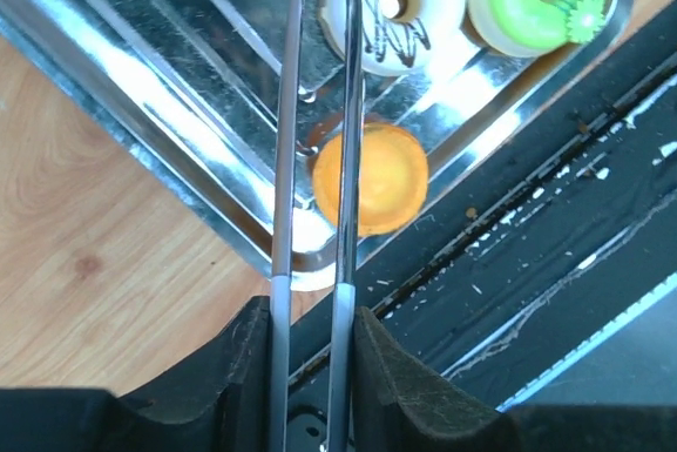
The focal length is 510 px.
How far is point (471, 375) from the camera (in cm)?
35.4
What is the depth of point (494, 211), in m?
0.334
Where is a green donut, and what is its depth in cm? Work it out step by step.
Location: (545, 24)
Edge pixels: (489, 6), (603, 6)
Span in the image = 603 - 489 = 114 px
Physical span ≈ 5.5 cm
Distance from the camera = focal length * physical span / span in the image = 510 * 5.5 / 114 = 24.6 cm
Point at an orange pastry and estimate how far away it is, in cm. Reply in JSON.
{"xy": [393, 184], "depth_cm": 27.3}
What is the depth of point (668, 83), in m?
0.298
